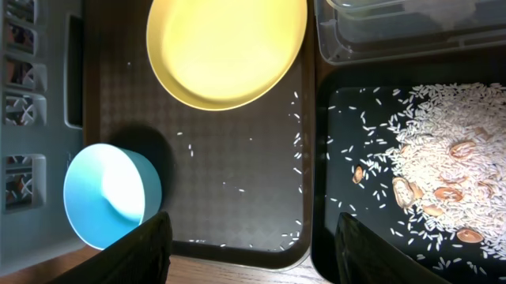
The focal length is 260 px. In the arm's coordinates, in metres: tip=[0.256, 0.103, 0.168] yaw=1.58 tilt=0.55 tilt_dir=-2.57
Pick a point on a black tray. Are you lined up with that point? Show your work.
Black tray: at (478, 66)
Going straight down, the gripper lands at: (304, 180)
Offset right in the image ≈ 0.146 m
Offset up in the image ≈ 0.104 m
Image right, in the arm's axes = (cos(yaw), sin(yaw)) = (cos(1.58), sin(1.58)) = (-0.009, 1.000)
Image up, in the arm's axes = (-sin(yaw), cos(yaw)) = (-1.000, -0.009)
Move = offset right × image right + offset up × image up = 0.146 × (-0.009, 1.000) + 0.104 × (-1.000, -0.009) = (-0.105, 0.145) m
Target = tip + move = (0.256, 0.103) + (-0.105, 0.145) = (0.151, 0.248) m
Distance to move = √((-0.105)² + 0.145²) = 0.179 m
Lined up (within 0.02 m)? 0.179 ≥ 0.02, so no
